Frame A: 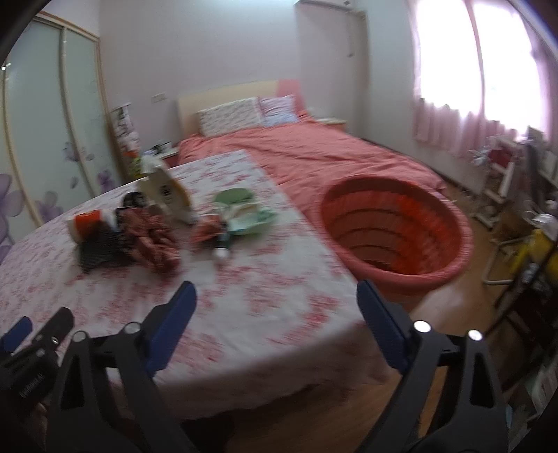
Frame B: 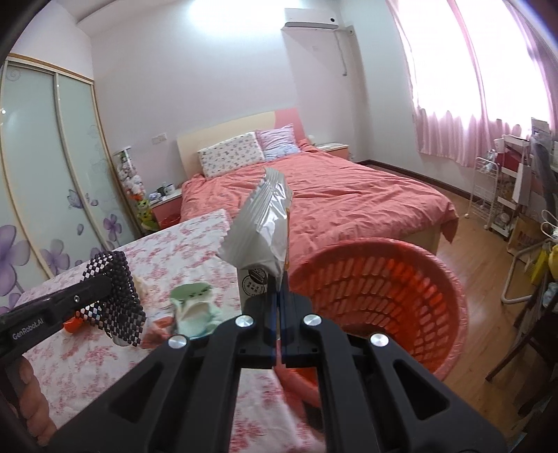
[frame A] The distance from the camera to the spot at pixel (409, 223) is 0.40 m.
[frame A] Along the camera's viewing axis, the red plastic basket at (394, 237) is 0.44 m out.
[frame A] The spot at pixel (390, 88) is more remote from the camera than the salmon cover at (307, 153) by 0.83 m.
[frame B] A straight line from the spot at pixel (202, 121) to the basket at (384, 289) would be 2.52 m long.
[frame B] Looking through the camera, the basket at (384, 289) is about 0.37 m away.
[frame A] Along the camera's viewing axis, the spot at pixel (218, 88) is 2.00 m out.
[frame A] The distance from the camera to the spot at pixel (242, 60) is 1.95 m.
